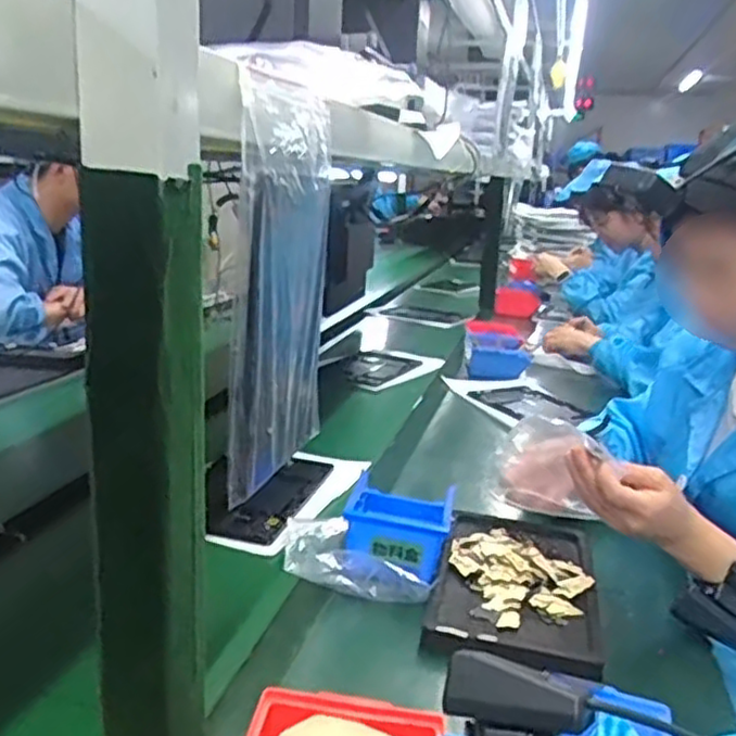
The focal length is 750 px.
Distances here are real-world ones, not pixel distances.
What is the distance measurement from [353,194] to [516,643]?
1219 millimetres

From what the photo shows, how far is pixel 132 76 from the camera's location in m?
0.319

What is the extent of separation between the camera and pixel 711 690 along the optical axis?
24.10 inches

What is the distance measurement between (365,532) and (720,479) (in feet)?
1.319

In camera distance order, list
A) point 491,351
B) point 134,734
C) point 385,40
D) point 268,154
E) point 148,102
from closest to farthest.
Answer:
point 148,102 < point 134,734 < point 268,154 < point 491,351 < point 385,40

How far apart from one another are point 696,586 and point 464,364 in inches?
34.17

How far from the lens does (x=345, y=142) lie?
0.696m

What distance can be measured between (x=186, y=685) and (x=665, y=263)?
664 millimetres

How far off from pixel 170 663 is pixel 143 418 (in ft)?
0.448

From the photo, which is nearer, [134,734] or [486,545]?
[134,734]

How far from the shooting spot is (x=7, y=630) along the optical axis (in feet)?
2.914

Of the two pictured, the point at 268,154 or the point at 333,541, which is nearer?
the point at 268,154

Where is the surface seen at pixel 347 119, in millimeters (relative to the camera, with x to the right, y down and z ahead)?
(-19, -231, 697)

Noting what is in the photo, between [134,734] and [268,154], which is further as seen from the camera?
[268,154]

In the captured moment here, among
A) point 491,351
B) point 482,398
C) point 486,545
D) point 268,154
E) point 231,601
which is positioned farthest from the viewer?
point 491,351

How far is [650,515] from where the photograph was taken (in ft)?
2.221

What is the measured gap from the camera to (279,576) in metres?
0.728

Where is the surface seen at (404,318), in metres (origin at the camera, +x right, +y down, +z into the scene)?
(0.100, -0.136, 2.062)

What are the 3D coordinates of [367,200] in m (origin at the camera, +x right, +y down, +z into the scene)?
(-0.001, -0.381, 1.703)

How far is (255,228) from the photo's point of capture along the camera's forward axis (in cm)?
50.3

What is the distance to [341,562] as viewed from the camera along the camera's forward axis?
0.718 metres

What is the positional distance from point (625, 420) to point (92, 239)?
0.849 meters

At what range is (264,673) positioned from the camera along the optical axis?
23.78 inches
